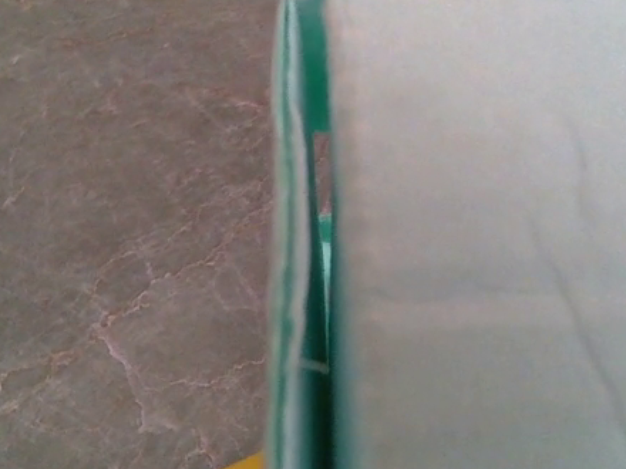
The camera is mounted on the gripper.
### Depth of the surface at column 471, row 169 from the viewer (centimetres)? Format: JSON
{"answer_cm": 5.9}

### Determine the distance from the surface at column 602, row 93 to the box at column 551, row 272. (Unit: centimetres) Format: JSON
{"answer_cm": 2.1}

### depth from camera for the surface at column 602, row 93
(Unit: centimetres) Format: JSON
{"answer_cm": 6.0}

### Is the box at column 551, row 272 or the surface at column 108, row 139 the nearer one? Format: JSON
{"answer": "box at column 551, row 272"}

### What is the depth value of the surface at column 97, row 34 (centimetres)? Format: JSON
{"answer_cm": 28.4}

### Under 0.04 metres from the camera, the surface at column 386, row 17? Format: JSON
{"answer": false}

